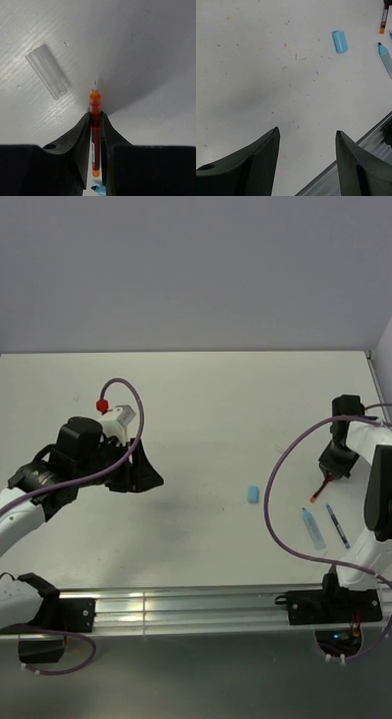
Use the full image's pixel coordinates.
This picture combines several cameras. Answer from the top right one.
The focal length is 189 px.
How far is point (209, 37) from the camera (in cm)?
25.8
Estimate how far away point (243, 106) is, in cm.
28.9
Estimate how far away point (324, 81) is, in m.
0.372
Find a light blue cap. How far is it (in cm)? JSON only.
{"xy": [339, 41], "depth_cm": 36.9}
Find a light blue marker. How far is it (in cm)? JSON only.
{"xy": [388, 60], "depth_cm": 46.0}
